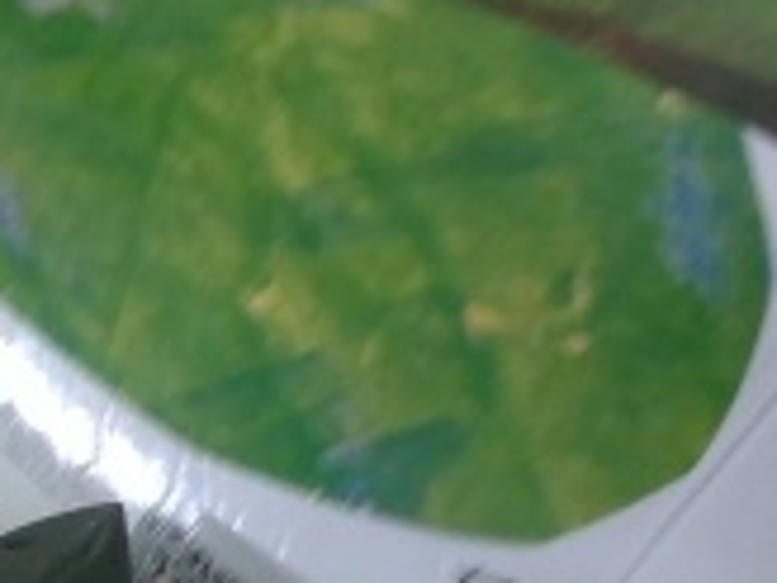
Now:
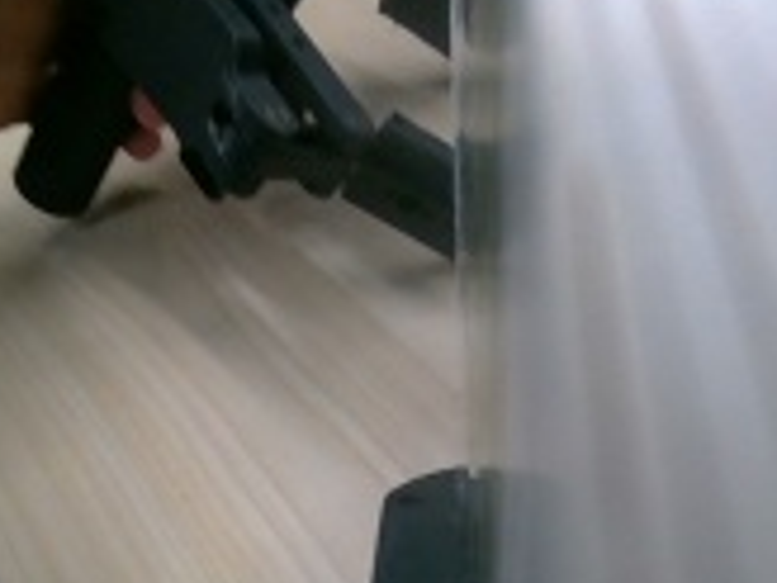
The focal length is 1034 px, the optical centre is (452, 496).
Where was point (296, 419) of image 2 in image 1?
hidden
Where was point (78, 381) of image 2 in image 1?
out of view
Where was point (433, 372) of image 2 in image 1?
hidden
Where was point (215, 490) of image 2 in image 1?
out of view
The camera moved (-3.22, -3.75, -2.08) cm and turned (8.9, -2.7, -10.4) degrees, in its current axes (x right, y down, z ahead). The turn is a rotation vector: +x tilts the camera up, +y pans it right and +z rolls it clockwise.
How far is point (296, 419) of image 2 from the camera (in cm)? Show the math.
In image 1: hidden, so can't triangulate
Estimated depth ≈ 24.2 cm
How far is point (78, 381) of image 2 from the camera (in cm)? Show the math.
In image 1: out of view, so can't triangulate
Estimated depth ≈ 26.9 cm
